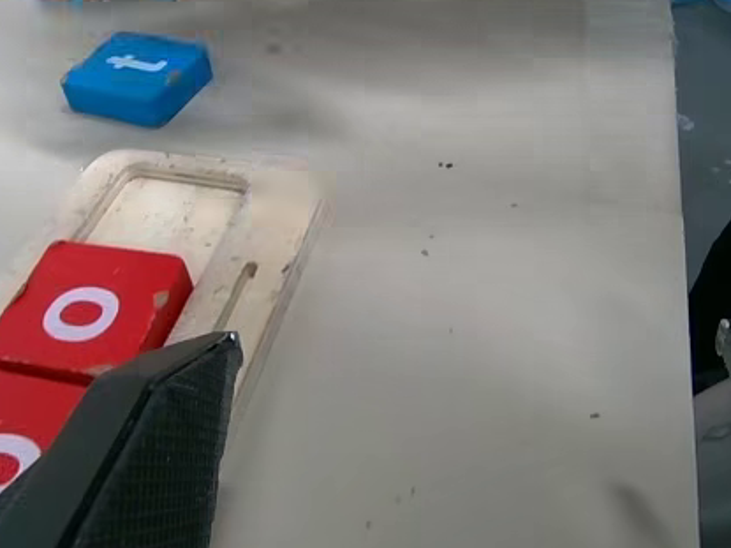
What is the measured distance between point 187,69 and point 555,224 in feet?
0.368

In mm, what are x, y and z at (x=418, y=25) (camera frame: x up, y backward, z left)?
(82, -232, -18)

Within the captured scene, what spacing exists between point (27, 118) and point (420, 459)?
15.1 centimetres

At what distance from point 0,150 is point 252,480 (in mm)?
124

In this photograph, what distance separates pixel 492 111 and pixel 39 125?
0.414 ft

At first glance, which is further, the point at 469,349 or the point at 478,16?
the point at 478,16

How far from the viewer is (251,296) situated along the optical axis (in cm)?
15.0

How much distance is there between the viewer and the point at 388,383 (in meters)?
0.138

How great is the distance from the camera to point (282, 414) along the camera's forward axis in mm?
134

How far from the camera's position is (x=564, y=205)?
17.2 cm

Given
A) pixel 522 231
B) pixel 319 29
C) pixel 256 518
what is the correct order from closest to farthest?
pixel 256 518 → pixel 522 231 → pixel 319 29

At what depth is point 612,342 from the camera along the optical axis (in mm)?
143

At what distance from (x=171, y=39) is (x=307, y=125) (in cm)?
6.5

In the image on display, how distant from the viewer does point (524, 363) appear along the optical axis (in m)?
0.140

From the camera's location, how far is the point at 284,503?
0.121 metres

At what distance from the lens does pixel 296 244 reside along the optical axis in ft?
0.526

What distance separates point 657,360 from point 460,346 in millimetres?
41

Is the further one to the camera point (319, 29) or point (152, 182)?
point (319, 29)

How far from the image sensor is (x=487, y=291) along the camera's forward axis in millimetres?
153

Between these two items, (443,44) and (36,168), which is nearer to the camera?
(36,168)

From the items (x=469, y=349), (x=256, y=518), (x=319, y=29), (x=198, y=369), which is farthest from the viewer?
(x=319, y=29)

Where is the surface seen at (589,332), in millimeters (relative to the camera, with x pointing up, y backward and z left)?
(-12, -145, -48)

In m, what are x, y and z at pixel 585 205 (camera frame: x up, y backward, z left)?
(0.017, -0.172, -0.055)
